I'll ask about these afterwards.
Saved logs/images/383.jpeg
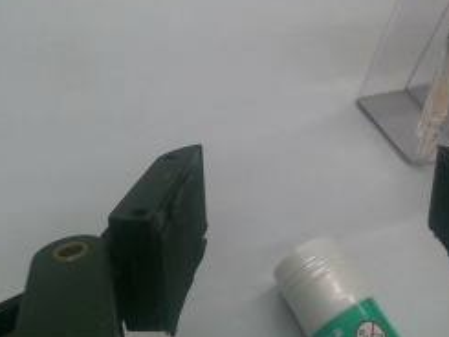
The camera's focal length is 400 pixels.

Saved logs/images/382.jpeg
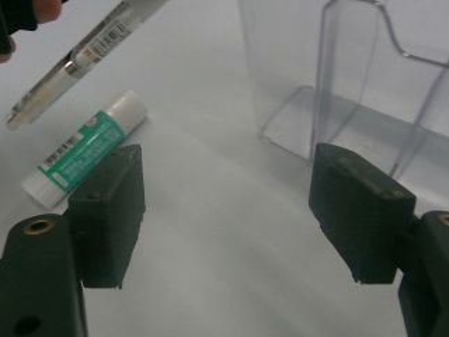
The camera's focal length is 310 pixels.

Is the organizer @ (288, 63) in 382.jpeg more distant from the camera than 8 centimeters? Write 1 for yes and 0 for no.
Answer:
1
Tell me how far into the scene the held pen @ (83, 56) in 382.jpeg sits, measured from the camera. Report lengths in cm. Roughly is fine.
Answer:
The held pen @ (83, 56) in 382.jpeg sits about 13 centimeters away.
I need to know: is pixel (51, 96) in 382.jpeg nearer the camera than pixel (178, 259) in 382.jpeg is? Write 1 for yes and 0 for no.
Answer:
1
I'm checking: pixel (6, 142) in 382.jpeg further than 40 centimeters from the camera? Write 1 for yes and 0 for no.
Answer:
0
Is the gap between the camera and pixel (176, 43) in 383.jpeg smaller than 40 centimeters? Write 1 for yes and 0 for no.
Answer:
1
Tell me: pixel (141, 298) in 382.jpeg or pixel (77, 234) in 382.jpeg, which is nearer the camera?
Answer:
Pixel (77, 234) in 382.jpeg is closest.
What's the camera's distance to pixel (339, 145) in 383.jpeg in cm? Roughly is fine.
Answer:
About 20 centimeters.
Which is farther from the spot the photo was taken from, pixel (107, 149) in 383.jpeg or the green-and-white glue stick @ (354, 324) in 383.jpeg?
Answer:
Pixel (107, 149) in 383.jpeg is more distant.
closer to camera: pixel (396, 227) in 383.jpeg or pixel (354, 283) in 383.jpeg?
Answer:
That's pixel (354, 283) in 383.jpeg.
